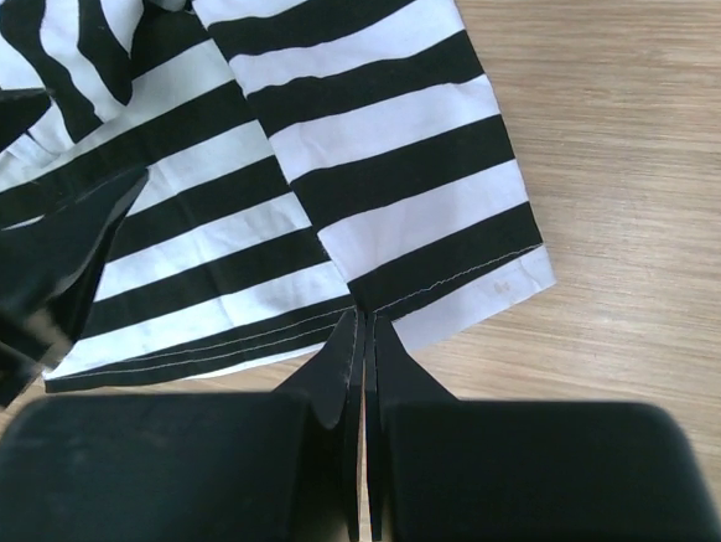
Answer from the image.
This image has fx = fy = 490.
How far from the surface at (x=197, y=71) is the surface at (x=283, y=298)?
11.6 cm.
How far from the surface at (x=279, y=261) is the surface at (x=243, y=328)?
4.3 cm.
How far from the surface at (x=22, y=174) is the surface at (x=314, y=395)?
27.1 cm.
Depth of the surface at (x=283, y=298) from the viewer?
24.9 cm.
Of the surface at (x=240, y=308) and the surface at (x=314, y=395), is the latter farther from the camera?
No.
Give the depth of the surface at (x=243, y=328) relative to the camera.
25.7 cm.
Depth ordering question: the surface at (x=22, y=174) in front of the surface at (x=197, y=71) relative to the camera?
No.
